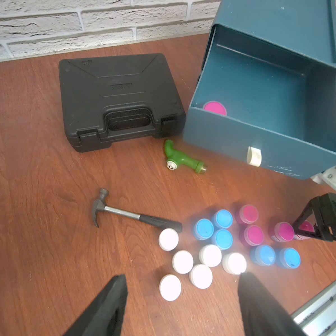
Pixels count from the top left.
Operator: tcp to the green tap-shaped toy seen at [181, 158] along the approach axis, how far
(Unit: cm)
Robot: 30.8cm
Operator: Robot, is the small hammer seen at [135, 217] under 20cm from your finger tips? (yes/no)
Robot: no
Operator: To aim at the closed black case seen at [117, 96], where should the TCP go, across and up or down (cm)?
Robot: 13.7cm to the left, then 4.6cm up
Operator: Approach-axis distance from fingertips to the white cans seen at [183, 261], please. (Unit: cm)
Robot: 15.5cm
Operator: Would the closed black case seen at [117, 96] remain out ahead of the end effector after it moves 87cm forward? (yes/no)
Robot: no
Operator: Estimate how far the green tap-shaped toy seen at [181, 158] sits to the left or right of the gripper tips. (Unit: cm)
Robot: 0.5cm to the left
